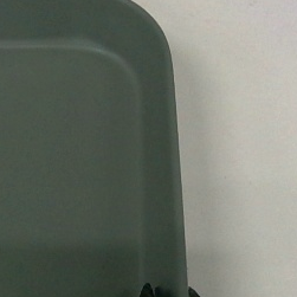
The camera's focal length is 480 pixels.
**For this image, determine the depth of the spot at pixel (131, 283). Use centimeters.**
approximately 11.8 cm

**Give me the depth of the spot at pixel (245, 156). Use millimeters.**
approximately 136 mm

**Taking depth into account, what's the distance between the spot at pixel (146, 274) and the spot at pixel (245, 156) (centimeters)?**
approximately 4.4 cm

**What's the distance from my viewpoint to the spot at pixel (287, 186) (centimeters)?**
approximately 13.0 cm

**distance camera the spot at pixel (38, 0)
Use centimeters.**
approximately 15.6 cm

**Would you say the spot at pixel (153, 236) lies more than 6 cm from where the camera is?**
yes

